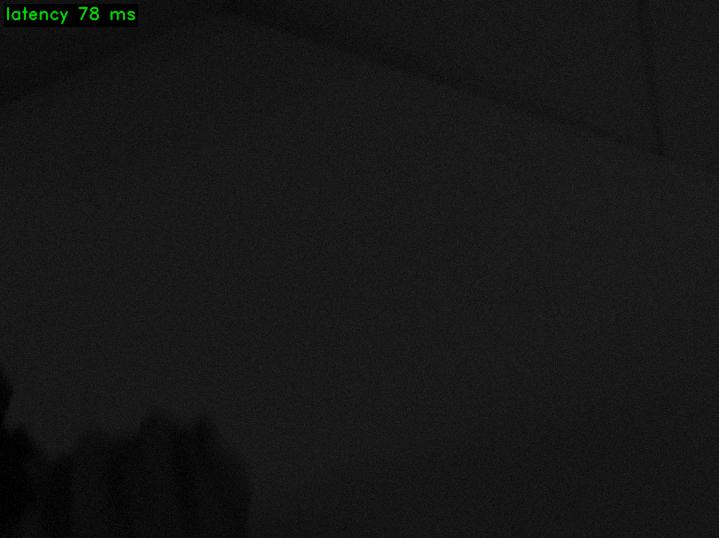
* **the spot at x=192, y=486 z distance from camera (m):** 0.445
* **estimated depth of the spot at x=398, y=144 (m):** 0.745
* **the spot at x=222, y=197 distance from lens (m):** 0.744
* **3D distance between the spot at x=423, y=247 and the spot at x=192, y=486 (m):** 0.228
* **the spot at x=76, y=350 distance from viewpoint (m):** 0.645
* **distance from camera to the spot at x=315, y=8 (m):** 0.887
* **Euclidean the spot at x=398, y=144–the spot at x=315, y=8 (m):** 0.175
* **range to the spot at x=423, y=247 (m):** 0.646
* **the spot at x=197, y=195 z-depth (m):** 0.753
